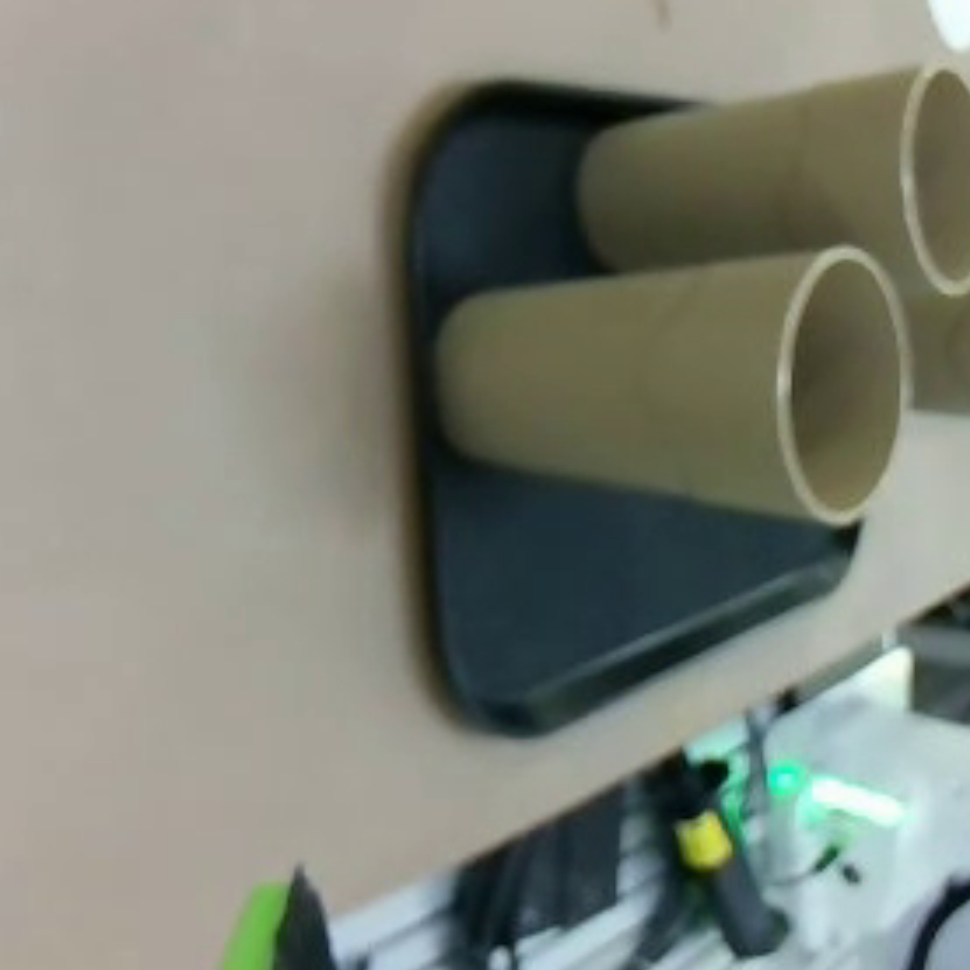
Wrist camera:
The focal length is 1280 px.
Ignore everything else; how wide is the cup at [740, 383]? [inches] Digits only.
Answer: 2.8
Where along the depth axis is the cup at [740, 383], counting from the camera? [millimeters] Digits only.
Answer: 372
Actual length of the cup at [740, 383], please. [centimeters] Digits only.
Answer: 16.6
